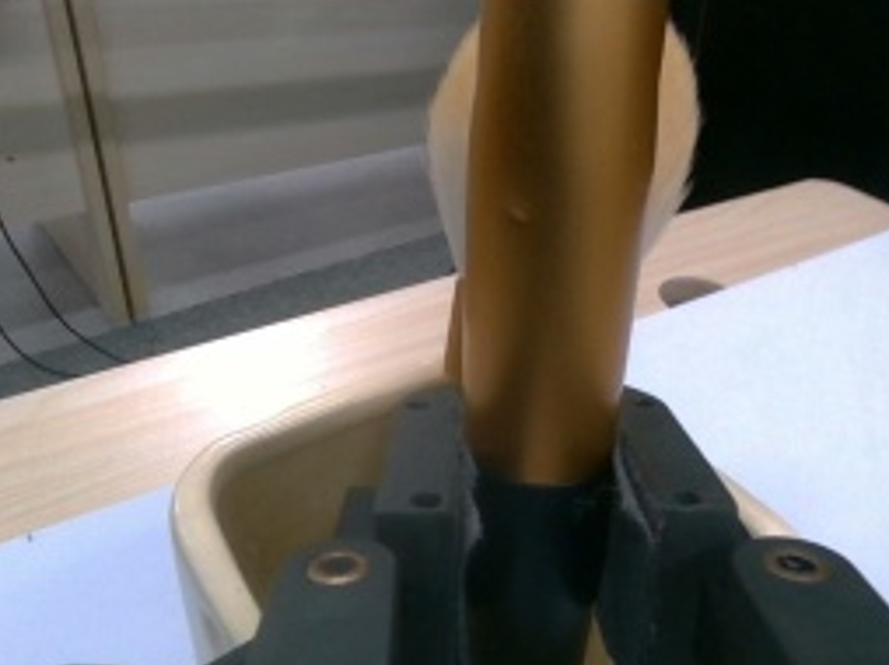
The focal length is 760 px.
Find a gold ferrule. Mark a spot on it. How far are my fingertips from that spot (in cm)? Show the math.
Where the fingertips would meet: pixel (521, 442), depth ≈ 11.2 cm
Gold ferrule: pixel (572, 43), depth ≈ 7.0 cm
Forward = object depth - fingertip depth = 7.0 - 11.2 = -4.2 cm
Right of the fingertips ≈ 0.1 cm
Down from the fingertips ≈ -4.0 cm
Total distance = √(forward² + right² + down²) = √((-4.2)² + 0.1² + (-4.0)²) = 5.8 cm
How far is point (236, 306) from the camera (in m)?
1.51
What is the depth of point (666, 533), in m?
0.07
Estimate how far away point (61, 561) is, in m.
0.23
